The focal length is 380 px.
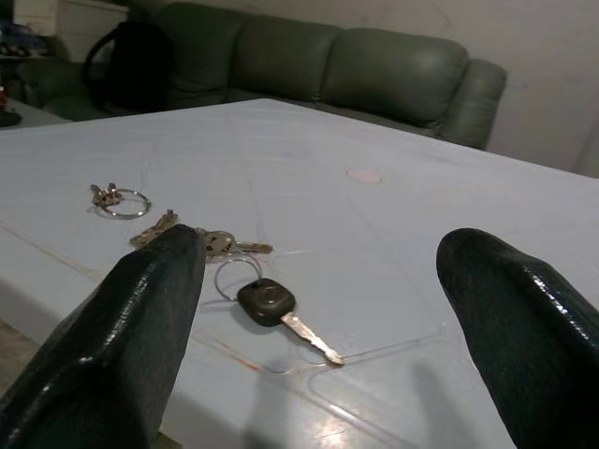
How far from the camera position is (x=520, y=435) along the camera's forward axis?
0.07 metres

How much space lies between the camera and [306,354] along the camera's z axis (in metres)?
0.22

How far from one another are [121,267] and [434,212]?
423mm

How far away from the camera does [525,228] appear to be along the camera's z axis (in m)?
0.45

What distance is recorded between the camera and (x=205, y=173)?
443 mm

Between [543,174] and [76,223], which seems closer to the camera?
[76,223]

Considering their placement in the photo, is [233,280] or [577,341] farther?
[233,280]

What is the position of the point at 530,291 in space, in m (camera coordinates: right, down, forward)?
(0.042, 0.013, 0.069)

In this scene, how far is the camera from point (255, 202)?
392 mm

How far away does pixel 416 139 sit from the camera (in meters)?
0.81

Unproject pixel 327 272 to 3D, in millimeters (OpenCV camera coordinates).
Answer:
(21, 41, 298)

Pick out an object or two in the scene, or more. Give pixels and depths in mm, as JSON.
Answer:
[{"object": "car key", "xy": [266, 302], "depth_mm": 242}]

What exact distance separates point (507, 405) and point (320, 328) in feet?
0.57

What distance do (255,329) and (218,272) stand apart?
0.201 ft

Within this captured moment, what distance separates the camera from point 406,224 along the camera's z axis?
404mm

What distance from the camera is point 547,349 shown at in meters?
0.06

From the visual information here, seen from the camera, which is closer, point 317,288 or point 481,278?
point 481,278

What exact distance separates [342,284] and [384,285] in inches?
1.35
